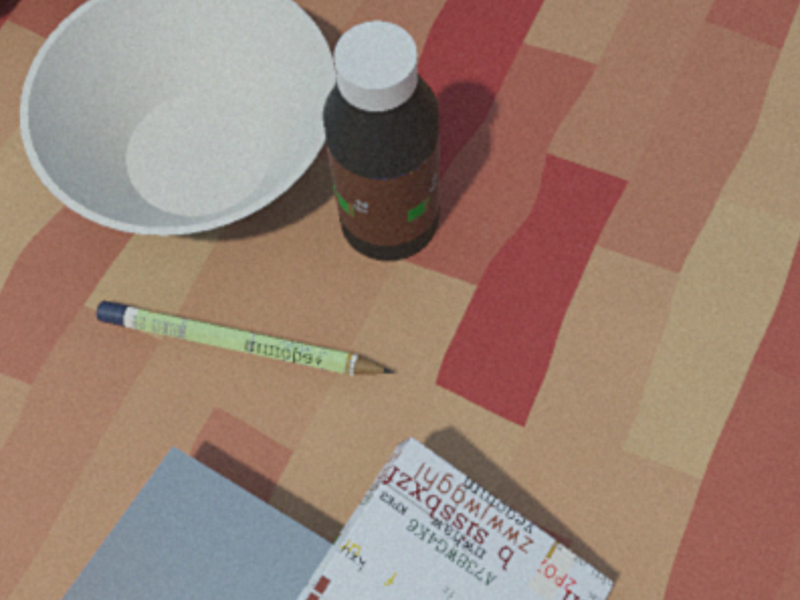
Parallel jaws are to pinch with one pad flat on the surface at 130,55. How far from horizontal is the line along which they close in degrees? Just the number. 37
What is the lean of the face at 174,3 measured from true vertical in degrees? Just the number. 35
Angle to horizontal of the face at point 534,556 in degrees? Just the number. 21
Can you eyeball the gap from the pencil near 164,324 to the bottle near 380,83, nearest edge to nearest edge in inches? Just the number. 1.9
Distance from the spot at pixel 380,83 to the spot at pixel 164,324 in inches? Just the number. 6.0
